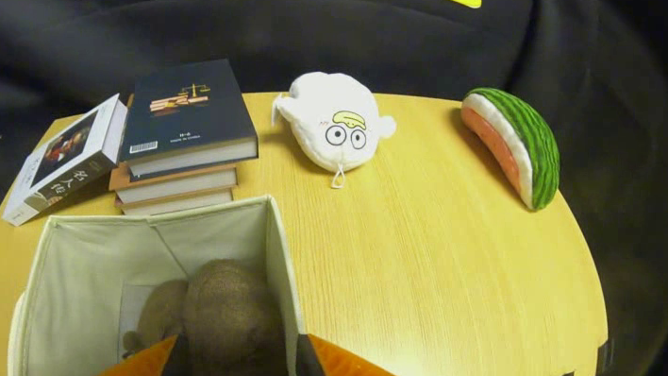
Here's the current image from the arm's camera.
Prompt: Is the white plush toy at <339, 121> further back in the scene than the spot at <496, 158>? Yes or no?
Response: no

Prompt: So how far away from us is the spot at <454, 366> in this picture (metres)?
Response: I'd say 0.306 meters.

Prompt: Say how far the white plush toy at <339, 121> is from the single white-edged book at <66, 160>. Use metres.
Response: Close to 0.417 meters.

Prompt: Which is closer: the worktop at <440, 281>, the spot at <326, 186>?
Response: the worktop at <440, 281>

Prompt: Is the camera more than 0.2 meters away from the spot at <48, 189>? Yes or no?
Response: yes

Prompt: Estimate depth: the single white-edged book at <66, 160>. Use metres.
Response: About 0.335 meters from the camera.

